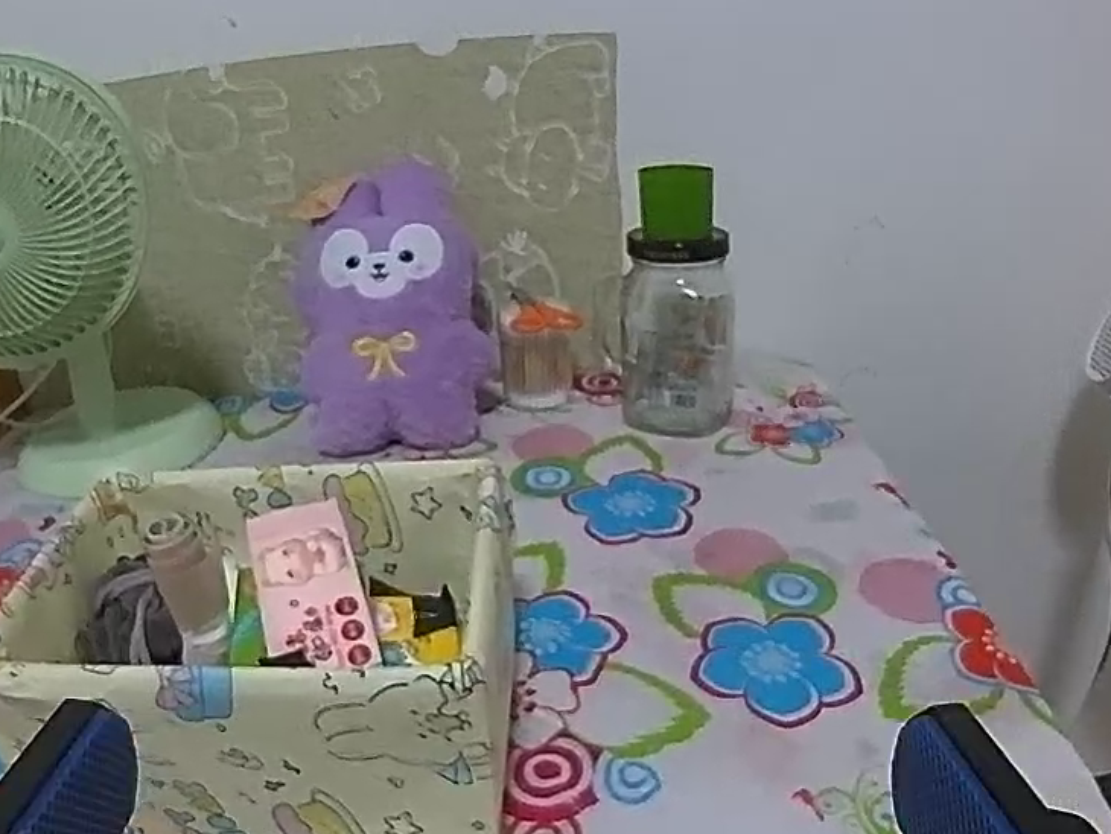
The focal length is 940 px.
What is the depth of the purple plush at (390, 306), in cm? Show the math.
Real size ~ 12.7 cm
Endpoints: (301, 314), (471, 300)
Size in the image = sqrt((471 - 301)**2 + (314 - 300)**2) = 171 px
Distance = focal length * real size / size in the image = 940 * 12.7 / 171 = 69.8 cm
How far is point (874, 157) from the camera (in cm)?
72.4
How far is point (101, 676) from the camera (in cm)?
29.4
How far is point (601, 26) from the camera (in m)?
0.686
